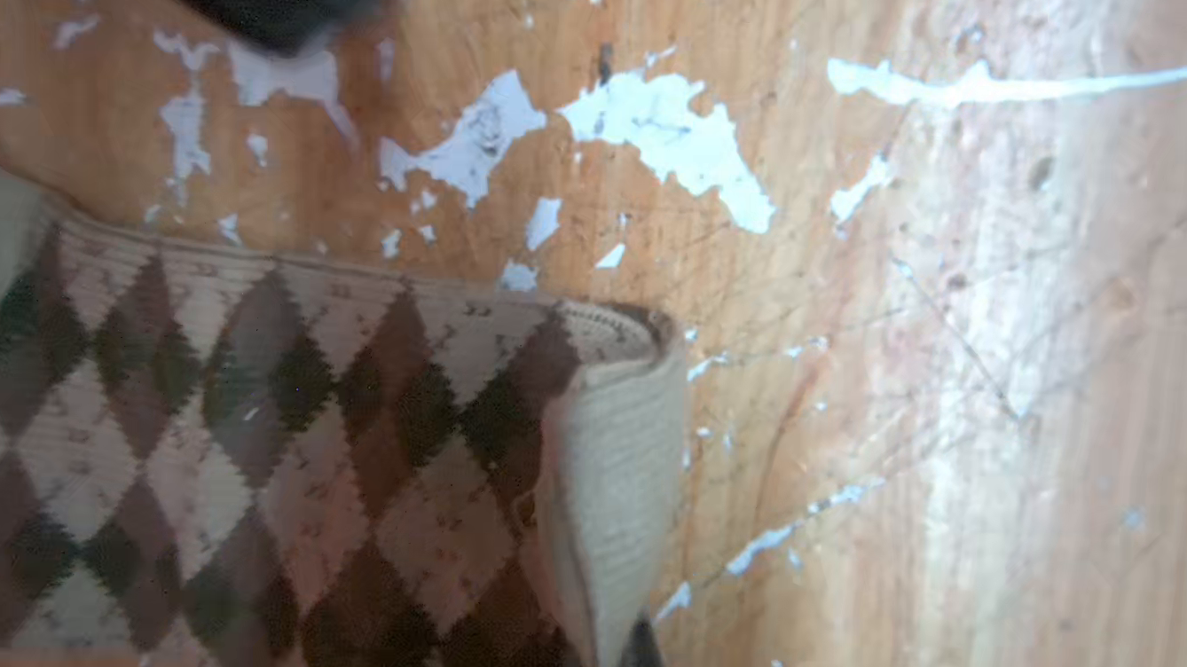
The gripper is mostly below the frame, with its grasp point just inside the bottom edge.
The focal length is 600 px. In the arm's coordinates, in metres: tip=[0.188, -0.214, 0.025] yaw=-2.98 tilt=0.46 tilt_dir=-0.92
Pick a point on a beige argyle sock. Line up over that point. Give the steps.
Beige argyle sock: pixel (245, 440)
Spot straight below the gripper: (606, 600)
Error right in the image: about -0.069 m
Error up in the image: about 0.026 m
Image right, in the arm's axes = (cos(yaw), sin(yaw)) = (cos(-2.98), sin(-2.98)) = (-0.987, -0.161)
Image up, in the arm's axes = (-sin(yaw), cos(yaw)) = (0.161, -0.987)
Move = error right * image right + error up * image up = -0.069 * (-0.987, -0.161) + 0.026 * (0.161, -0.987) = (0.072, -0.015) m
Target = tip + move = (0.188, -0.214) + (0.072, -0.015) = (0.260, -0.229) m
Distance to move = sqrt(0.072^2 + (-0.015)^2) = 0.074 m
Lined up to begin with (within 0.02 m)? 0.074 >= 0.02, so no
